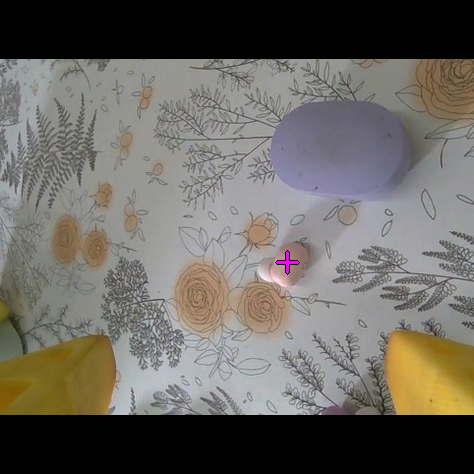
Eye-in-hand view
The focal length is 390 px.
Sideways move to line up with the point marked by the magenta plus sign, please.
Right: 1.9 cm
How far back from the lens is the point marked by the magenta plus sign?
Approximately 17.9 cm
